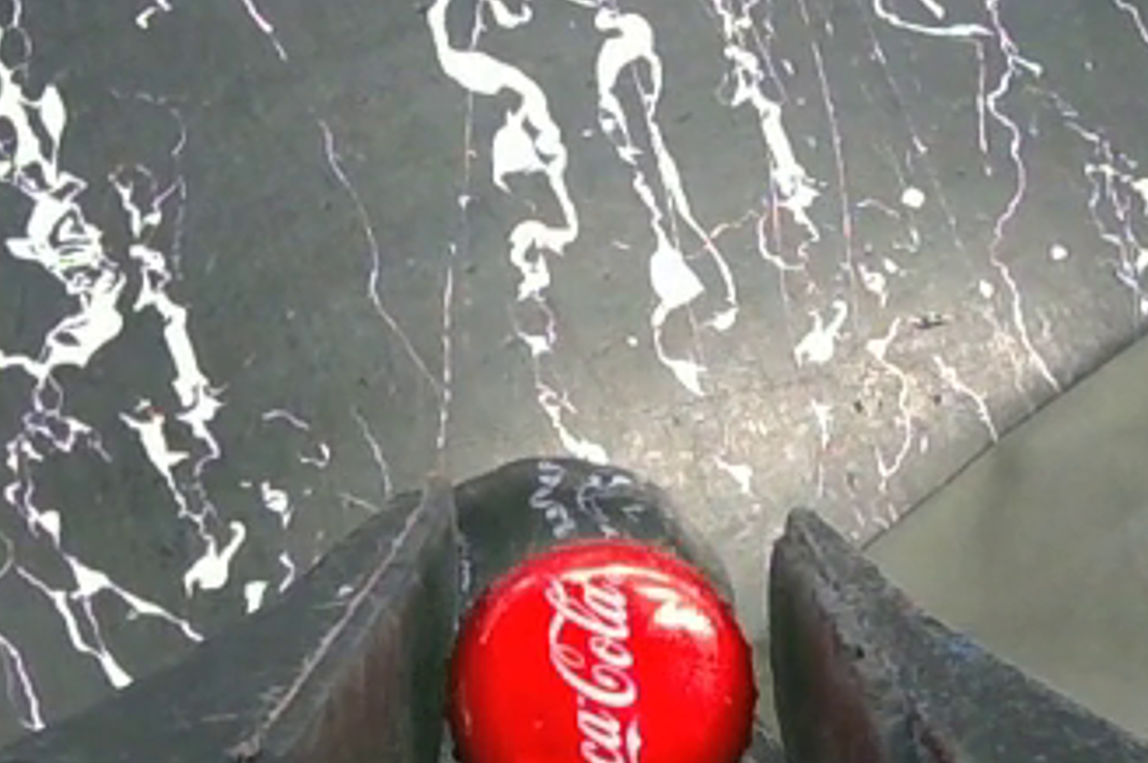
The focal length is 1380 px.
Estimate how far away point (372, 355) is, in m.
0.41
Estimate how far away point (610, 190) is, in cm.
42.0
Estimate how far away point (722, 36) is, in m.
0.43
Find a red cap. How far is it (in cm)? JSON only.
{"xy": [603, 680], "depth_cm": 11.8}
